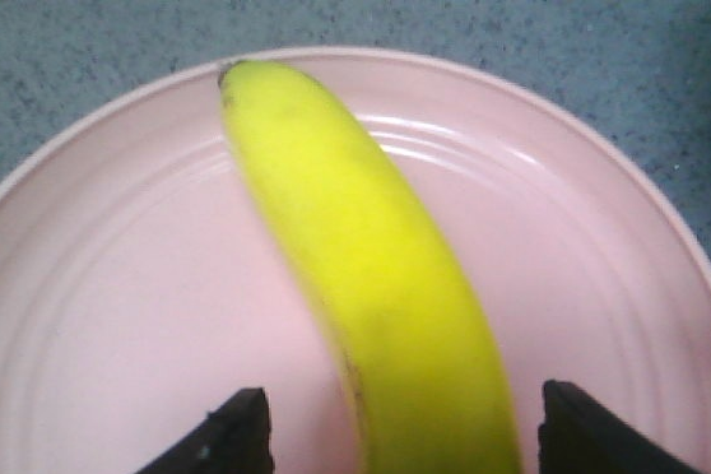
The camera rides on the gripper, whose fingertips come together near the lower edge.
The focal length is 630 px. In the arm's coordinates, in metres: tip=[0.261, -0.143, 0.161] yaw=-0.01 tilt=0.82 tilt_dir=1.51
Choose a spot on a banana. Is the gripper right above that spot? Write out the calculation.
Banana: pixel (379, 330)
Going straight down, the gripper lands at: (398, 466)
Offset right in the picture ≈ -0.004 m
Offset up in the picture ≈ 0.028 m
Picture right, in the arm's axes = (cos(yaw), sin(yaw)) = (cos(-0.01), sin(-0.01)) = (1.000, -0.010)
Picture up, in the arm's axes = (-sin(yaw), cos(yaw)) = (0.010, 1.000)
Move = offset right × picture right + offset up × picture up = -0.004 × (1.000, -0.010) + 0.028 × (0.010, 1.000) = (-0.004, 0.028) m
Target = tip + move = (0.261, -0.143) + (-0.004, 0.028) = (0.257, -0.115) m
Distance to move = √((-0.004)² + 0.028²) = 0.028 m
Lined up (within 0.02 m)? 0.028 ≥ 0.02, so no
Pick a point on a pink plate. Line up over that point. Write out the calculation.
Pink plate: pixel (609, 255)
Going straight down, the gripper lands at: (398, 466)
Offset right in the picture ≈ 0.065 m
Offset up in the picture ≈ 0.069 m
Picture right, in the arm's axes = (cos(yaw), sin(yaw)) = (cos(-0.01), sin(-0.01)) = (1.000, -0.010)
Picture up, in the arm's axes = (-sin(yaw), cos(yaw)) = (0.010, 1.000)
Move = offset right × picture right + offset up × picture up = 0.065 × (1.000, -0.010) + 0.069 × (0.010, 1.000) = (0.066, 0.068) m
Target = tip + move = (0.261, -0.143) + (0.066, 0.068) = (0.327, -0.075) m
Distance to move = √(0.066² + 0.068²) = 0.095 m
Already lined up (within 0.02 m)? 0.095 ≥ 0.02, so no
